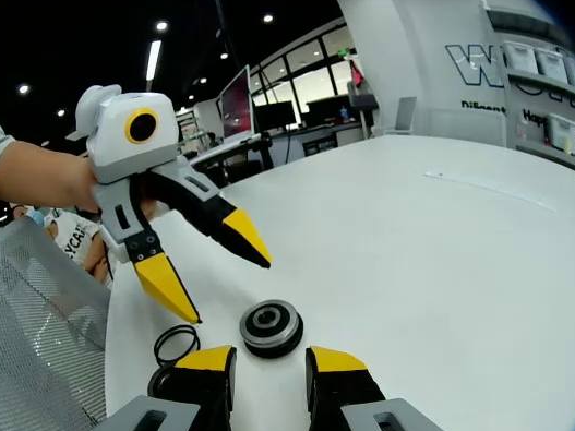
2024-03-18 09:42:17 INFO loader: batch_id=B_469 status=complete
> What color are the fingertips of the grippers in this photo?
The fingertips are yellow.
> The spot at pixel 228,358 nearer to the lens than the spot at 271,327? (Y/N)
Y
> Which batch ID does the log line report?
B_469
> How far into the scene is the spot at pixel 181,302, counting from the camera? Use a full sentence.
The photo places the spot at pixel 181,302 at a depth of 4.4 inches.
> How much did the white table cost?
Can't tell from the photo.
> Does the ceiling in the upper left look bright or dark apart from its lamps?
It looks dark.
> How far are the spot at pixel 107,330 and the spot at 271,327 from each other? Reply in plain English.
Straight-line distance, the spot at pixel 107,330 to the spot at 271,327: 7.8 inches.
